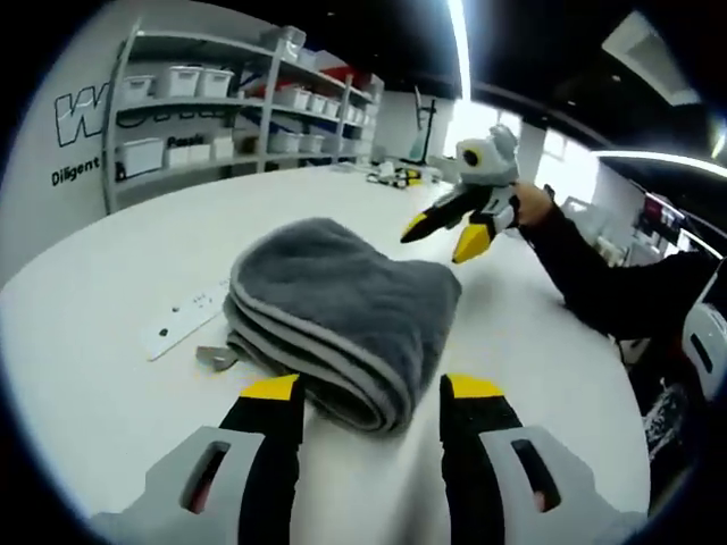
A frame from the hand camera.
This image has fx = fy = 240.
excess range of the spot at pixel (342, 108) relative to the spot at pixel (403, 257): 2.49 m
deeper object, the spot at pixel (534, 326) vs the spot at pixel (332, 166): the spot at pixel (332, 166)
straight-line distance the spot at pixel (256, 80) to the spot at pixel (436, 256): 3.02 m
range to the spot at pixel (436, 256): 0.42 m
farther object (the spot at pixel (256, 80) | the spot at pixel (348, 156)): the spot at pixel (348, 156)
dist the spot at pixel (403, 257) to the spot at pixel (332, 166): 1.03 m
